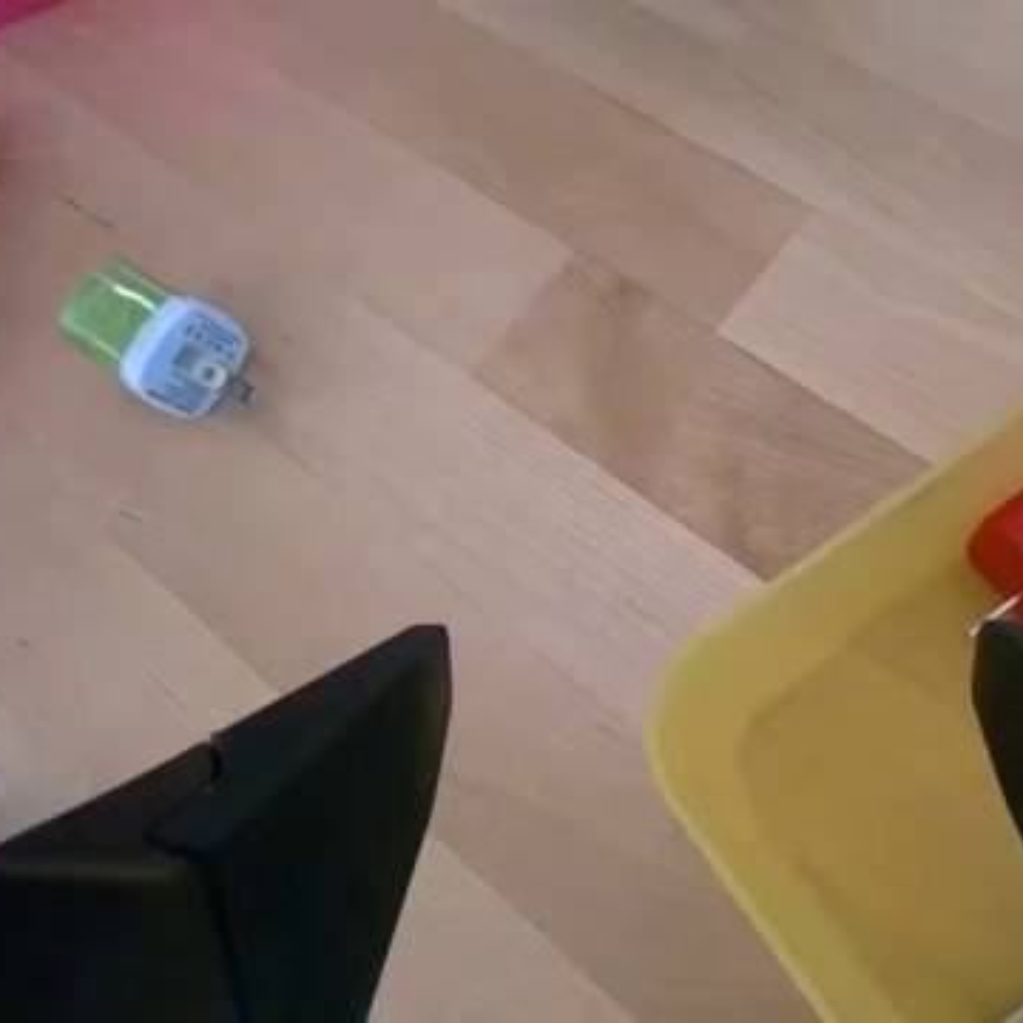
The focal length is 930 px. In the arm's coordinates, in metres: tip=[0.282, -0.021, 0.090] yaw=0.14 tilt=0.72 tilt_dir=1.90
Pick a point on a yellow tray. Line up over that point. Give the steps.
Yellow tray: at (828, 782)
Spot straight below the gripper: (765, 754)
Error right in the picture ≈ 0.013 m
Error up in the picture ≈ -0.007 m
Picture right, in the arm's axes = (cos(yaw), sin(yaw)) = (cos(0.14), sin(0.14)) = (0.990, 0.140)
Picture up, in the arm's axes = (-sin(yaw), cos(yaw)) = (-0.140, 0.990)
Move = error right × picture right + error up × picture up = 0.013 × (0.990, 0.140) + (-0.007) × (-0.140, 0.990) = (0.014, -0.005) m
Goal = tip + move = (0.282, -0.021) + (0.014, -0.005) = (0.296, -0.026) m
Distance to move = √(0.014² + (-0.005)²) = 0.015 m
Lined up to begin with (within 0.02 m)? 0.015 < 0.02, so yes
